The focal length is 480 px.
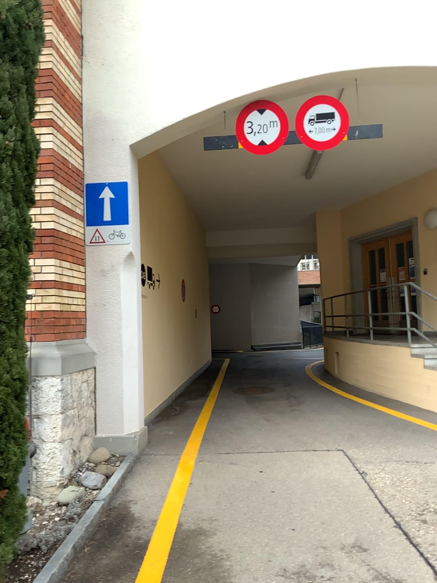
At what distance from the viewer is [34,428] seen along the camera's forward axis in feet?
13.9

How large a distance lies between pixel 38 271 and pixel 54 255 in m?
0.22

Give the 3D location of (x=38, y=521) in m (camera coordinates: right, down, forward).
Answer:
(-1.29, 1.70, 3.48)

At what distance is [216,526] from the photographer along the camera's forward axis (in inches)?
136

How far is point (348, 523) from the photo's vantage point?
341 cm

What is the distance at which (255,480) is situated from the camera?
4234 millimetres

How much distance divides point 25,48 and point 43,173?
1885mm

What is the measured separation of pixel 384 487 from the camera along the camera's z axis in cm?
400

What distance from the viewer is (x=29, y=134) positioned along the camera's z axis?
2.76 metres

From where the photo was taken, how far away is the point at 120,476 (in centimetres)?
443

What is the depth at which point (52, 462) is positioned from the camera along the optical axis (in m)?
4.32

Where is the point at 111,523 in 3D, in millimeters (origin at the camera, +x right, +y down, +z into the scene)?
(-786, 1768, 3578)

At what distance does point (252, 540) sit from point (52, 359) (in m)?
2.30

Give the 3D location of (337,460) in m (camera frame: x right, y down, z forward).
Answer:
(1.15, 1.68, 4.64)

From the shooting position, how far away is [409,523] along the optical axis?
3.38 metres
